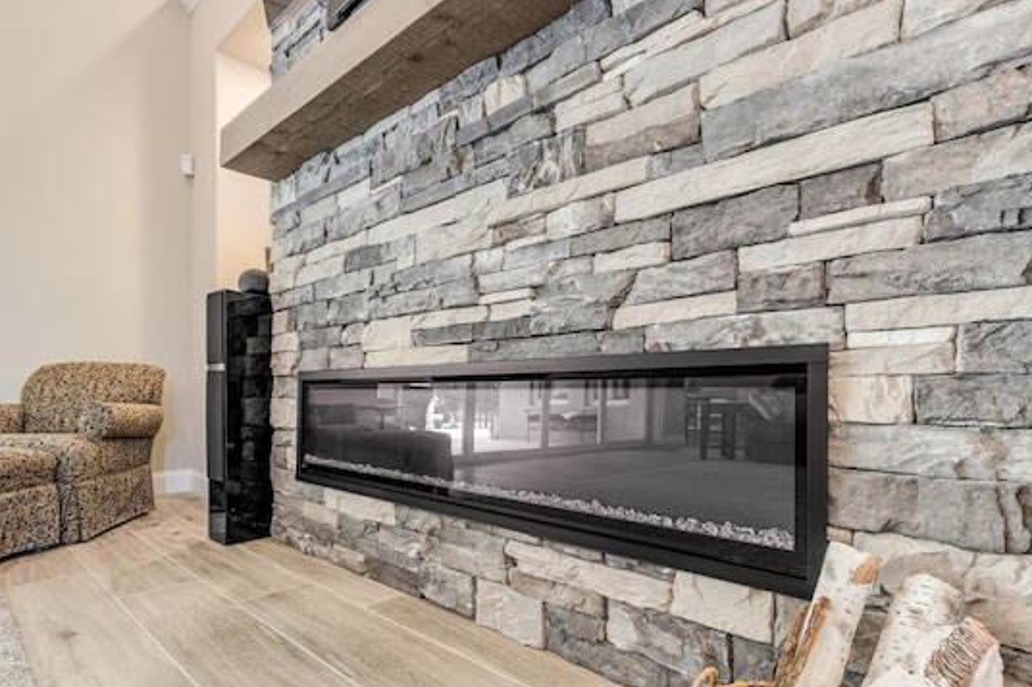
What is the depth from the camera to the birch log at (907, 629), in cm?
87.8
